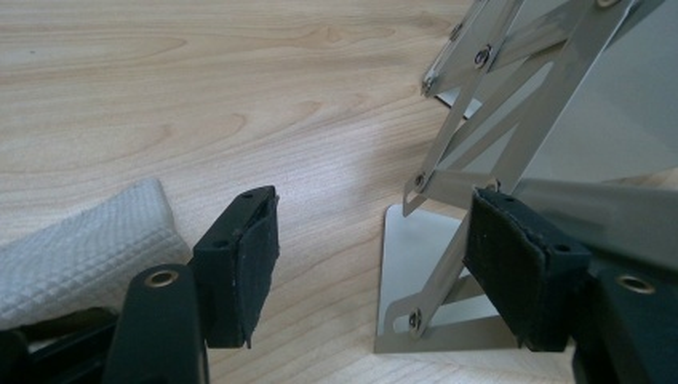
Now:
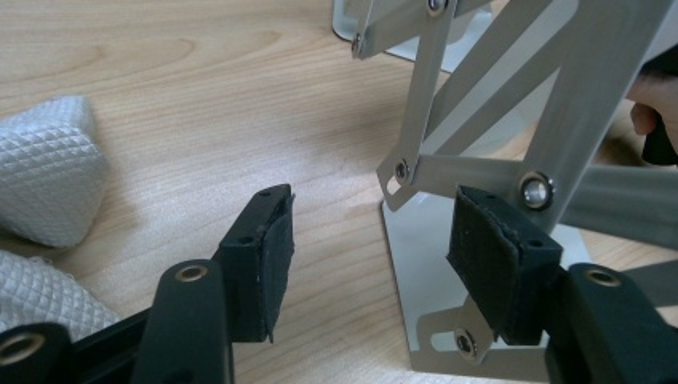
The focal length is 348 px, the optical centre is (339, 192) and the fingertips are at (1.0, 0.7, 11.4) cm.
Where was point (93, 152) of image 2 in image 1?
[178, 242]
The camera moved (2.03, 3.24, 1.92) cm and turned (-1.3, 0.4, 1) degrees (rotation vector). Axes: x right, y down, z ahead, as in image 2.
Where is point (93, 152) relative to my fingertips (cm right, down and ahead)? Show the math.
Match in image 1: (178, 242)
Lens distortion: small
With the camera's turn undone = (178, 242) rotated by (1.3, -0.4, -1) degrees = (176, 237)
Shift in y = 237 - 152 = 85 px
Pixels from centre = 237 - 192 = 45 px
Depth = (focal length * move down - pixels from centre * move ahead) / shift = (348 * 3.24 - 45 * 1.92) / 85 = (1127.52 - 86.4) / 85 = 1041.12 / 85 = 12.2 cm
Right of the camera = (x - centre x) * depth / focal length = (93 - 339) * 12.2 / 348 = -8.6 cm
Down from the camera = (y - centre y) * depth / focal length = (152 - 192) * 12.2 / 348 = -1.4 cm
From the fingertips = (right, down, depth) - fingertips = (-8.6, -1.4, 12.2) - (1.0, 0.7, 11.4) = (-9.6, -2.1, 0.8) cm
If I closed now, would that point be between the fingertips? no
